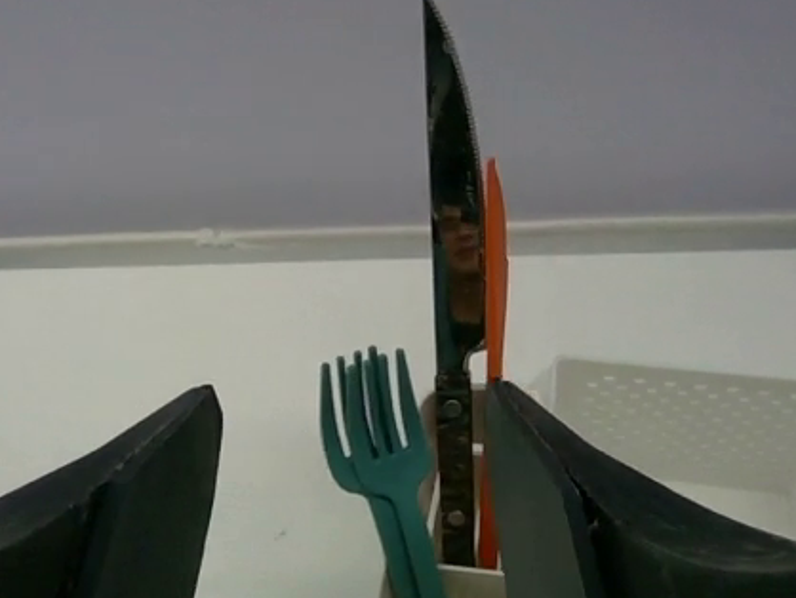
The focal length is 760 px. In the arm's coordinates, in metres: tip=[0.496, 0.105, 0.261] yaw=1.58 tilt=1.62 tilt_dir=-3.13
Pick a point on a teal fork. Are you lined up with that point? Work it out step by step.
Teal fork: pixel (393, 465)
Going straight down, the gripper lands at: (402, 594)
Error right in the image ≈ 0.001 m
Error up in the image ≈ 0.029 m
Image right, in the arm's axes = (cos(yaw), sin(yaw)) = (cos(1.58), sin(1.58)) = (-0.009, 1.000)
Image up, in the arm's axes = (-sin(yaw), cos(yaw)) = (-1.000, -0.009)
Move = error right × image right + error up × image up = 0.001 × (-0.009, 1.000) + 0.029 × (-1.000, -0.009) = (-0.029, 0.001) m
New position = tip + move = (0.496, 0.105) + (-0.029, 0.001) = (0.467, 0.106) m
Length of the move = √((-0.029)² + 0.001²) = 0.029 m
Lined up (within 0.02 m)? 0.029 ≥ 0.02, so no
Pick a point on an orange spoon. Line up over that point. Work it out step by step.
Orange spoon: pixel (497, 341)
Going straight down, the gripper lands at: (402, 594)
Error right in the image ≈ 0.037 m
Error up in the image ≈ 0.074 m
Image right, in the arm's axes = (cos(yaw), sin(yaw)) = (cos(1.58), sin(1.58)) = (-0.009, 1.000)
Image up, in the arm's axes = (-sin(yaw), cos(yaw)) = (-1.000, -0.009)
Move = error right × image right + error up × image up = 0.037 × (-0.009, 1.000) + 0.074 × (-1.000, -0.009) = (-0.074, 0.036) m
New position = tip + move = (0.496, 0.105) + (-0.074, 0.036) = (0.422, 0.141) m
Length of the move = √((-0.074)² + 0.036²) = 0.082 m
Lined up before moving (within 0.02 m)? 0.082 ≥ 0.02, so no
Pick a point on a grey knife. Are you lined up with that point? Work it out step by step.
Grey knife: pixel (456, 174)
Going straight down, the gripper lands at: (402, 594)
Error right in the image ≈ 0.027 m
Error up in the image ≈ 0.096 m
Image right, in the arm's axes = (cos(yaw), sin(yaw)) = (cos(1.58), sin(1.58)) = (-0.009, 1.000)
Image up, in the arm's axes = (-sin(yaw), cos(yaw)) = (-1.000, -0.009)
Move = error right × image right + error up × image up = 0.027 × (-0.009, 1.000) + 0.096 × (-1.000, -0.009) = (-0.096, 0.026) m
New position = tip + move = (0.496, 0.105) + (-0.096, 0.026) = (0.400, 0.131) m
Length of the move = √((-0.096)² + 0.026²) = 0.099 m
Lined up (within 0.02 m)? 0.099 ≥ 0.02, so no
